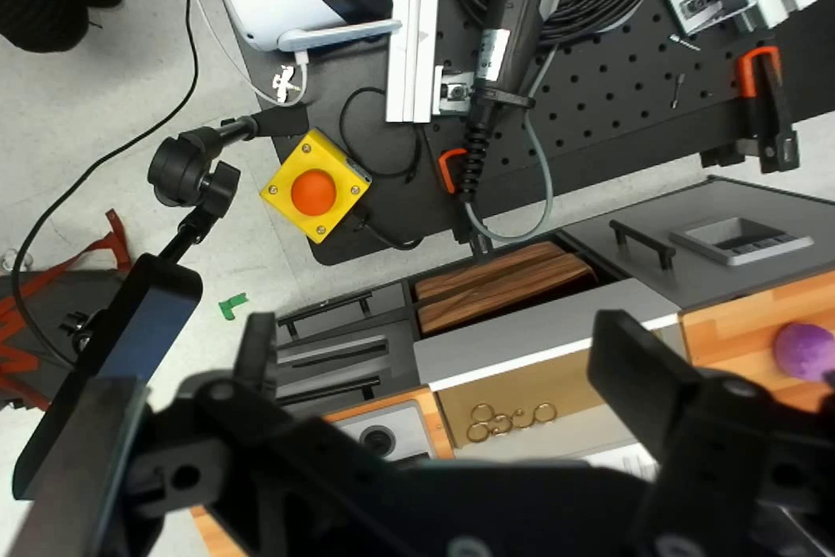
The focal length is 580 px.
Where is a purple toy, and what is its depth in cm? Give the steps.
Position in the image: (806, 351)
Edge pixels: (806, 322), (806, 381)
Apparent size = 381 - 322 = 59 px
True size ≈ 7.2 cm
Depth = focal length · true size / apparent size = 580 · 7.2 / 59 = 70.8 cm
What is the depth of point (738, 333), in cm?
73.1
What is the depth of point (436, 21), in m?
0.52
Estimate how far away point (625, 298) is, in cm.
87.6
